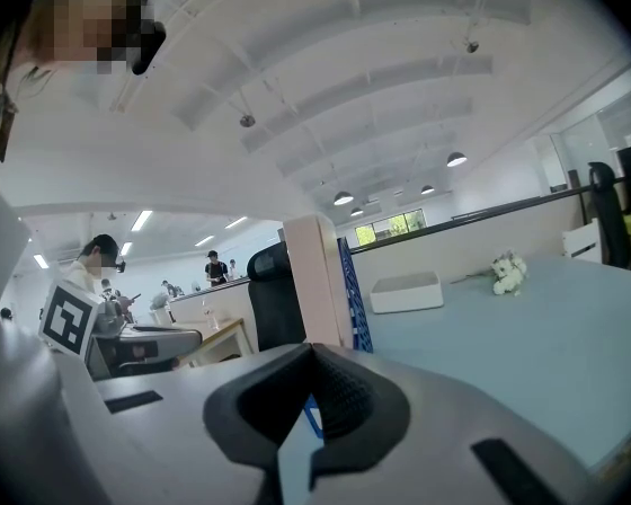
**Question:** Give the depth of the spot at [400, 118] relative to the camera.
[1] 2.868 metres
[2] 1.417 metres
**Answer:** 1

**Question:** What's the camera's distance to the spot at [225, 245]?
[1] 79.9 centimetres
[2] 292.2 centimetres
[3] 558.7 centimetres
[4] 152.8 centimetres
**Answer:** 3

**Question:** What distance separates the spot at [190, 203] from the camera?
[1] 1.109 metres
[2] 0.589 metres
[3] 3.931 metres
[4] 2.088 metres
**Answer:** 4

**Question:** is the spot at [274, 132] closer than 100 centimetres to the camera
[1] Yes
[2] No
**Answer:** 2

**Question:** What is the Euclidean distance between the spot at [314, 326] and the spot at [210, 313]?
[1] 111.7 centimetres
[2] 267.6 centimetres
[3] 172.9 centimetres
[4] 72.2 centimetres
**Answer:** 1

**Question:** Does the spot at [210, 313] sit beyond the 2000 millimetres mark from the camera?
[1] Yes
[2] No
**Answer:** 2

